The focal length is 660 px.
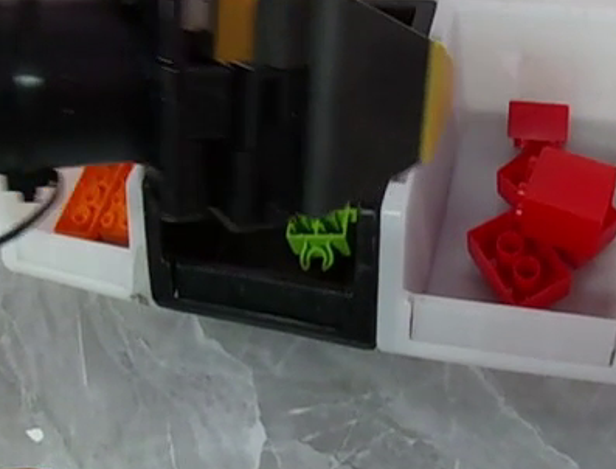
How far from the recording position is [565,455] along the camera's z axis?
265 mm

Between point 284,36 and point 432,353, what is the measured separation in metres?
0.168

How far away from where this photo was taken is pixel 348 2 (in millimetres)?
154

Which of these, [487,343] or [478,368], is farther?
[478,368]

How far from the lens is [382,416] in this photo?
30.0cm

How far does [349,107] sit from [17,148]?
90 millimetres

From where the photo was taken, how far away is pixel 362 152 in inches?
6.79

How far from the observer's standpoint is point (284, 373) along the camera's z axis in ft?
1.069

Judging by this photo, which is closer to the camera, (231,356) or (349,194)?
(349,194)

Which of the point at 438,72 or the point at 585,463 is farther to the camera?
the point at 585,463

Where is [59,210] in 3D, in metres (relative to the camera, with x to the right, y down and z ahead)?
(-0.165, -0.014, 0.410)

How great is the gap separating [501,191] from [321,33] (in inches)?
8.02

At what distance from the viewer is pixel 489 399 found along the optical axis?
290 mm

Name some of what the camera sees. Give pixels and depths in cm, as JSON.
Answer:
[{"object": "orange brick", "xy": [93, 201], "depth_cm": 40.9}]

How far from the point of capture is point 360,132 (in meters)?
0.170

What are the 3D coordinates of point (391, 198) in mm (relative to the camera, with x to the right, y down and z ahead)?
(35, -15, 270)

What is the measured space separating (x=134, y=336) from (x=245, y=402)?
83mm

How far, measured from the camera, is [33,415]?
0.349 m
